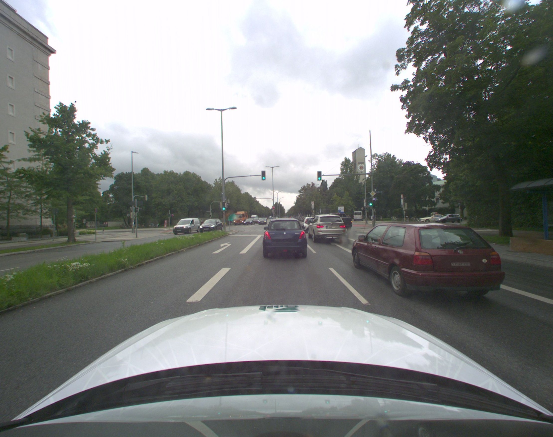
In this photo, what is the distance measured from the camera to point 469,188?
21.5 metres

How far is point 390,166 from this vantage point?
60.1 m

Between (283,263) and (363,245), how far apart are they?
3084 mm

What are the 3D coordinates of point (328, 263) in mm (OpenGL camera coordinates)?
(1701, -1427, -7889)

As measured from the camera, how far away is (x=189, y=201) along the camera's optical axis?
206 feet

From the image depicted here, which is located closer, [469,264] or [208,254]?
[469,264]

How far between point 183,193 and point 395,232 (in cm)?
6057

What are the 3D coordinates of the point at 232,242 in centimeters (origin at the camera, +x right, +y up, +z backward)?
(-278, -147, -1528)

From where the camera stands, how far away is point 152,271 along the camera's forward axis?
7.08m

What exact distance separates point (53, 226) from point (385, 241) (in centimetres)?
3652

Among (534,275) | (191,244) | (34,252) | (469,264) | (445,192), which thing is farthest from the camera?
(445,192)

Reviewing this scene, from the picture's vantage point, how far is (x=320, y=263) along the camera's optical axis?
7926 millimetres

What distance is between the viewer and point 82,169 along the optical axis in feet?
59.2

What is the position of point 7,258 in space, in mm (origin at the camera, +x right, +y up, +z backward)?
(-13364, -1959, -11949)

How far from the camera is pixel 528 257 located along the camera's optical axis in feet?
25.4

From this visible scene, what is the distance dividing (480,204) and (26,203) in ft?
143

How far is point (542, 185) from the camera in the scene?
817 centimetres

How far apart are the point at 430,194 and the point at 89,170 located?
57.7 meters

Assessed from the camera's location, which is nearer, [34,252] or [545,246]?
[545,246]

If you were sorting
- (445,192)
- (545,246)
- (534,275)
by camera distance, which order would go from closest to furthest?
(534,275) → (545,246) → (445,192)

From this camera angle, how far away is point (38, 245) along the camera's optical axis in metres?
18.3

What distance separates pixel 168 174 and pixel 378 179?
2081 inches
